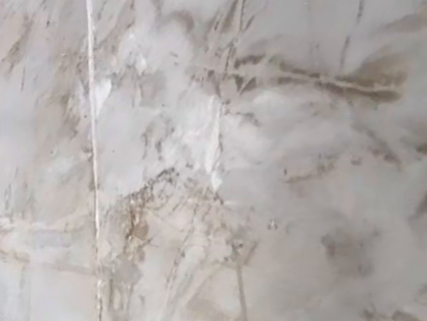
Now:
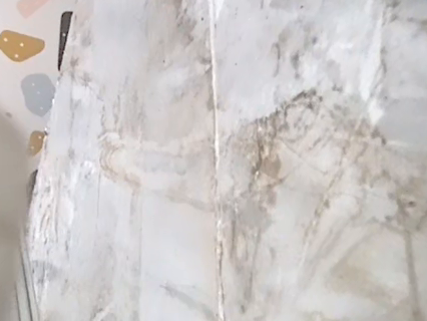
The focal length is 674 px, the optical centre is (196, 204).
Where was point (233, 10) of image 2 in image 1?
[110, 109]
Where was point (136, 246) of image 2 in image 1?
[25, 316]
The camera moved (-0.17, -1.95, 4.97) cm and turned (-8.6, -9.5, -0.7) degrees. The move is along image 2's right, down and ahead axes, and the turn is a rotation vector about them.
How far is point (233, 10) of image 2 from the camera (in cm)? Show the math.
Match in image 1: (110, 109)
Lens distortion: small, but non-square pixels can throw off triangulation
Depth ≈ 26.5 cm
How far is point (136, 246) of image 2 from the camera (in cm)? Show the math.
Match in image 1: (25, 316)
Lens distortion: small, but non-square pixels can throw off triangulation
Depth ≈ 33.3 cm
